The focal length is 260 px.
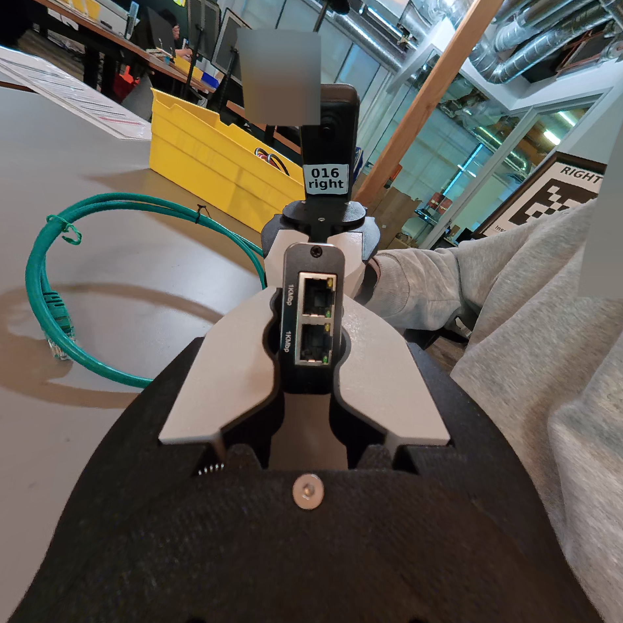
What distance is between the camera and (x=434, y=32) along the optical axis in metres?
3.189

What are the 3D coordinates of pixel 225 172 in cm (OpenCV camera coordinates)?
(-13.0, -20.9, 39.7)

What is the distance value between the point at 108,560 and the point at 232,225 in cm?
41.8

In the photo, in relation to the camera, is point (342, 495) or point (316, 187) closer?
point (342, 495)

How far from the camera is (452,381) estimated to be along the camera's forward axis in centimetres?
7.7

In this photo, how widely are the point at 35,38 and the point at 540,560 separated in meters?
5.956

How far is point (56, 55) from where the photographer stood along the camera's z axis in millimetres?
3231

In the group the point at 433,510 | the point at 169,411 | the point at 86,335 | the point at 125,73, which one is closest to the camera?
the point at 433,510

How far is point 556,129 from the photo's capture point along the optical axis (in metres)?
3.124

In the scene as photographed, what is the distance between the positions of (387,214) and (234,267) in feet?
14.157

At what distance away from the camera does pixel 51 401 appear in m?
0.132

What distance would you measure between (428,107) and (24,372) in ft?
10.264

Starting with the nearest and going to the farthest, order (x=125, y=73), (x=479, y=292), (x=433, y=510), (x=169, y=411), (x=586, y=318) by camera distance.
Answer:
1. (x=433, y=510)
2. (x=169, y=411)
3. (x=586, y=318)
4. (x=479, y=292)
5. (x=125, y=73)

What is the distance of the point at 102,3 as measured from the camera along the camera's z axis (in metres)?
3.775

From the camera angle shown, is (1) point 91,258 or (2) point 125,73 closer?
(1) point 91,258

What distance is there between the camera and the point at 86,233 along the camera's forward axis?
235 mm

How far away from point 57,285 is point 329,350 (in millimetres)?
205

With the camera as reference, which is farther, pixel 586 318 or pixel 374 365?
pixel 586 318

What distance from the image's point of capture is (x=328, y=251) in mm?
92

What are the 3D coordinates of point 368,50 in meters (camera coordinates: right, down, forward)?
(1.077, -4.908, 4.942)

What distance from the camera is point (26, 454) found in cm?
11.4

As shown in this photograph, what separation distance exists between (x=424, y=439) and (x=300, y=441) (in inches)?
5.63

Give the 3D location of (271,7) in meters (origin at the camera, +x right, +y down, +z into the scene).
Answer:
(-0.751, -5.660, 4.906)
